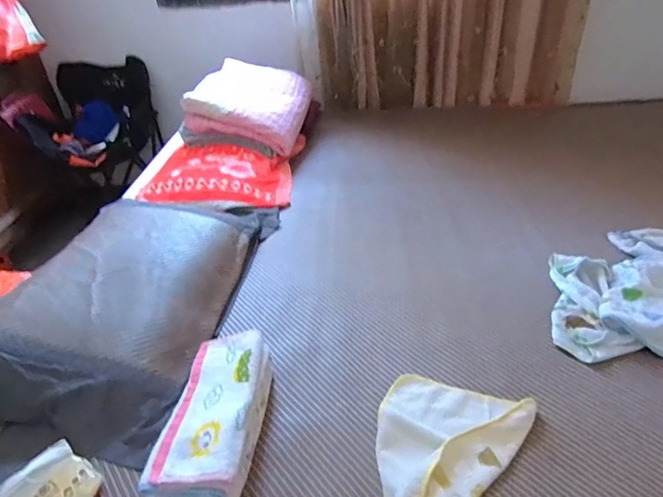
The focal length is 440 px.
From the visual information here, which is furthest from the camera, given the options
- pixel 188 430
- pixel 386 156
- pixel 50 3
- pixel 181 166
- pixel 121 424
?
pixel 50 3

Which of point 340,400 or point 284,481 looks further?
point 340,400

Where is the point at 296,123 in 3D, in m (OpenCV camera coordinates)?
(-0.123, -0.433, 1.557)

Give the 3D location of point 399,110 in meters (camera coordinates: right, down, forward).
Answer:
(0.292, -0.586, 1.914)

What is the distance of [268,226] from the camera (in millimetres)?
1155

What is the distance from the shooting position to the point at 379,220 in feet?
3.868

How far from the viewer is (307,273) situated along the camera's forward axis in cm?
99.2

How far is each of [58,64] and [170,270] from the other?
163.8 cm

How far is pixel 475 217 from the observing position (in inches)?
44.97

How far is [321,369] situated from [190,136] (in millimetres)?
1045

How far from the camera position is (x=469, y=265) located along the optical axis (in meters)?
0.968

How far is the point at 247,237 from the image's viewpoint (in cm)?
105.6

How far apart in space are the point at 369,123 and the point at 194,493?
5.242ft

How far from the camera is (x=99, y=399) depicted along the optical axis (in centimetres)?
66.2

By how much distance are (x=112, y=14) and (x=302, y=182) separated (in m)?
1.276

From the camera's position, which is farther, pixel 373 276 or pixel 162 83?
pixel 162 83

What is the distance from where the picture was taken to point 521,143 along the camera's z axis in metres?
1.623

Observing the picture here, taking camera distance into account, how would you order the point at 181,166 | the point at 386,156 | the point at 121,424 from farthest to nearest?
the point at 386,156 > the point at 181,166 > the point at 121,424

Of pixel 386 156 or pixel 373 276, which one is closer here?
pixel 373 276

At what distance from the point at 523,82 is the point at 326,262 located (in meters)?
1.378

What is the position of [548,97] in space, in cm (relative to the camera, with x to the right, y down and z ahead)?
(92.7, -64.0, 191.4)

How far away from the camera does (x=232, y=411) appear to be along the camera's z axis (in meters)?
0.603

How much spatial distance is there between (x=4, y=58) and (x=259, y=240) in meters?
1.276
